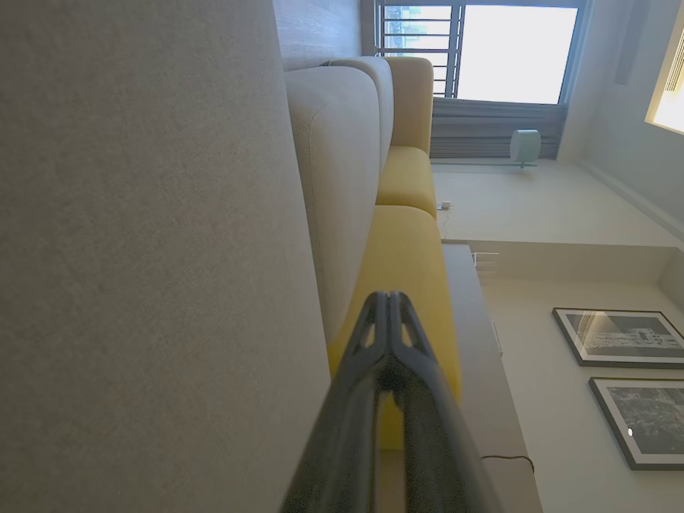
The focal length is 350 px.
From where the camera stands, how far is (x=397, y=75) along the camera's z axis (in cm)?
276.3

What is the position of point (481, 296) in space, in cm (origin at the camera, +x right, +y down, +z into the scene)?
(67.4, 19.1, 161.0)

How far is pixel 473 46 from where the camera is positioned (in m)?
3.512

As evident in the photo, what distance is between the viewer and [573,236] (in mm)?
2065

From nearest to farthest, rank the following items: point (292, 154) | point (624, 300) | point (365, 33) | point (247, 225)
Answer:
point (247, 225) → point (292, 154) → point (624, 300) → point (365, 33)

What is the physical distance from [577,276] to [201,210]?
2.450 m

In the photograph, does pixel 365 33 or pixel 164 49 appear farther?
pixel 365 33

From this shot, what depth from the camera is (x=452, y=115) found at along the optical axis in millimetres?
3642

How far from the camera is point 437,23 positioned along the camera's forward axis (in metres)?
3.481

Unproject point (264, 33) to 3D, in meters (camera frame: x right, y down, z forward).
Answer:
(-0.070, -0.205, 0.332)

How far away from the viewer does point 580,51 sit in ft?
10.480

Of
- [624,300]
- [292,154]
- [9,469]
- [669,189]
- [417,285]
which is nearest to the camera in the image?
[9,469]

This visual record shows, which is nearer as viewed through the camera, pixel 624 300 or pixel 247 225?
pixel 247 225

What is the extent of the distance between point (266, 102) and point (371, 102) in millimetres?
1163

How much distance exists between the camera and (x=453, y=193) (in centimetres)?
282.3

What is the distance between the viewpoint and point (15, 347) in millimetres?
127

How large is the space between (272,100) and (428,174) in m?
2.102

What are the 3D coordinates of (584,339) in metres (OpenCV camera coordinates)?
(1.234, 0.422, 1.604)

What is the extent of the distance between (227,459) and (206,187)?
0.637 ft

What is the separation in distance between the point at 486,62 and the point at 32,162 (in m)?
4.285

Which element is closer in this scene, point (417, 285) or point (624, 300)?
point (417, 285)

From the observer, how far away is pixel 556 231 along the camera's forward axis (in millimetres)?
2148

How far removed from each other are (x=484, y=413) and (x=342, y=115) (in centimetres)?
97.5
